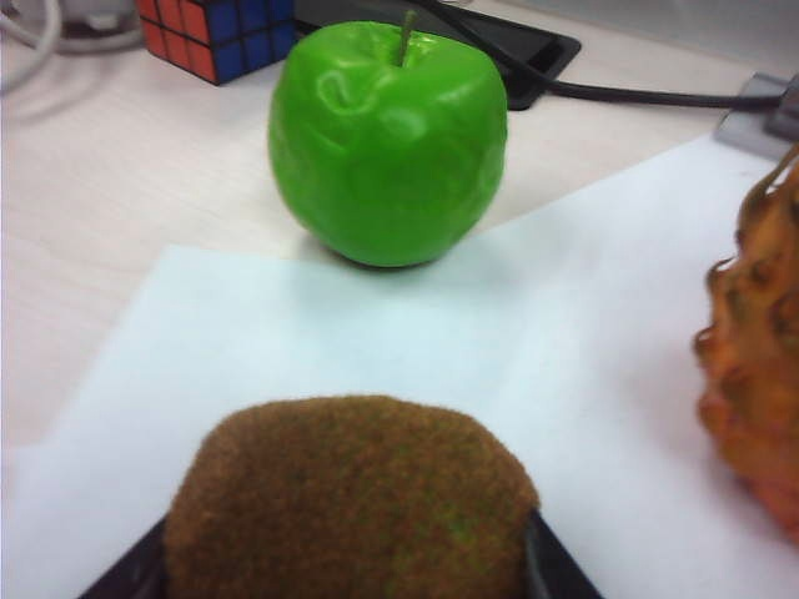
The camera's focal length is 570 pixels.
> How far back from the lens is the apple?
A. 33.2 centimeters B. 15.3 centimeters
B
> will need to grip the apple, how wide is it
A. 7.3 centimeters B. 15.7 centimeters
A
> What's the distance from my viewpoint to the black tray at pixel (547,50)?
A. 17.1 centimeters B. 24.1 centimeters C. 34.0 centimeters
C
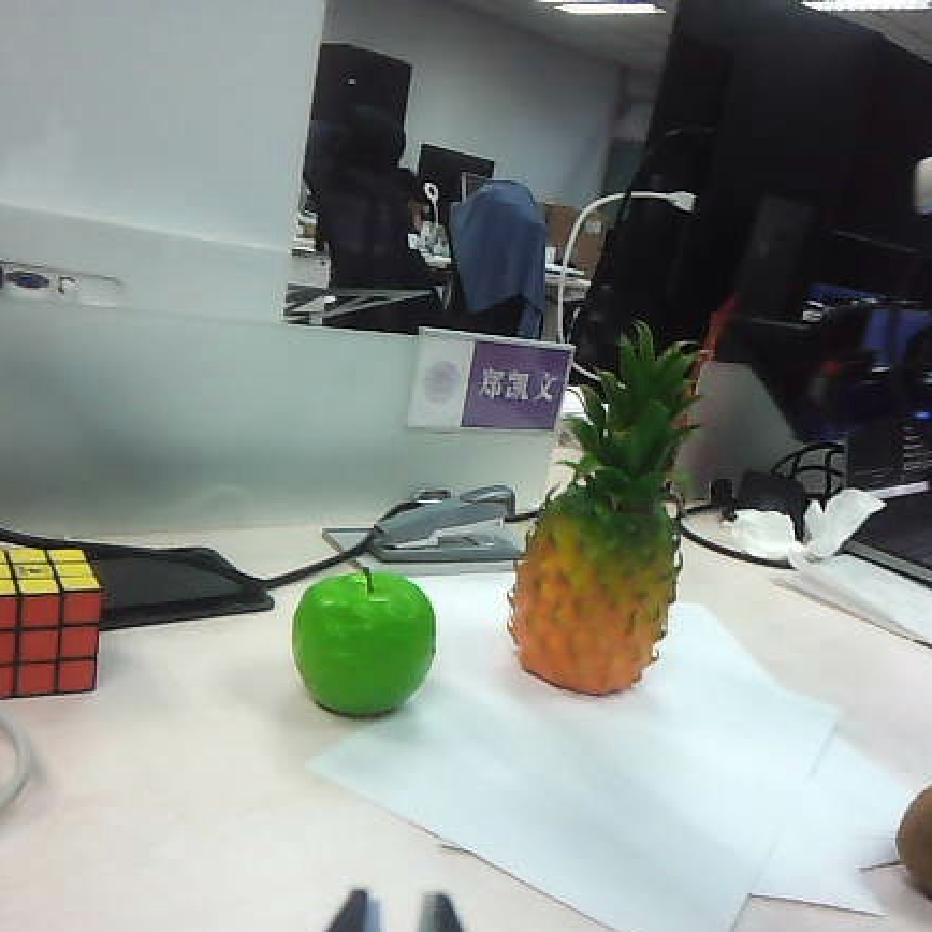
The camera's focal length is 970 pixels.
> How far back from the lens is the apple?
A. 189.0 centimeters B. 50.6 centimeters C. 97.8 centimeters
B
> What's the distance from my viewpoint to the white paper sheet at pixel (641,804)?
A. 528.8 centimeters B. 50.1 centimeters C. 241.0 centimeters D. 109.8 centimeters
B
